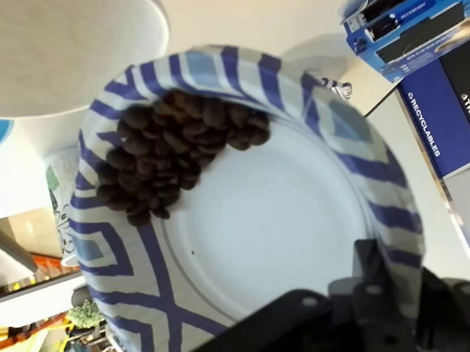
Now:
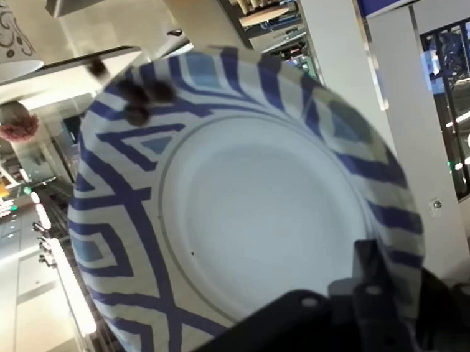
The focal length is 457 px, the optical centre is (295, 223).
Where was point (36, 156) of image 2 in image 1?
hidden
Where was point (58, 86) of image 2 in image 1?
hidden
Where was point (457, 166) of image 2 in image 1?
out of view
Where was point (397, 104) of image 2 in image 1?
out of view
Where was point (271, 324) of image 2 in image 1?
on the gripper
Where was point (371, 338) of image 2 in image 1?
on the gripper
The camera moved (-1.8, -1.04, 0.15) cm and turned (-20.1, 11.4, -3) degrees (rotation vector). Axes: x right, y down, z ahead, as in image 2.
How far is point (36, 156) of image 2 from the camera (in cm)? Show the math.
In image 1: hidden, so can't triangulate
Depth ≈ 525.9 cm
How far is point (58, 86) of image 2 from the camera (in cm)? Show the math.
In image 1: hidden, so can't triangulate
Depth ≈ 150.7 cm
